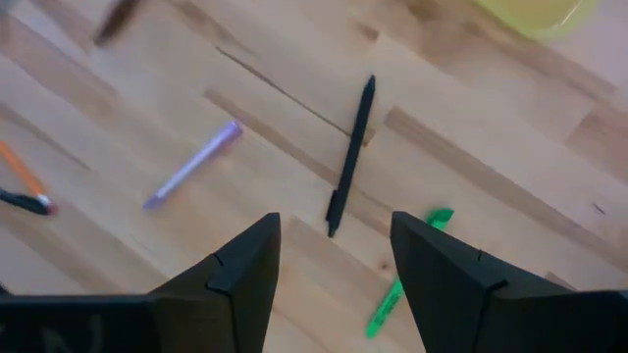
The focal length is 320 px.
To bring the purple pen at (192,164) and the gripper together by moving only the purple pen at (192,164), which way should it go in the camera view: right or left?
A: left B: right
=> B
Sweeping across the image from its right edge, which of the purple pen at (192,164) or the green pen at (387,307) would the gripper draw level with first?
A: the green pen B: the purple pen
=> A
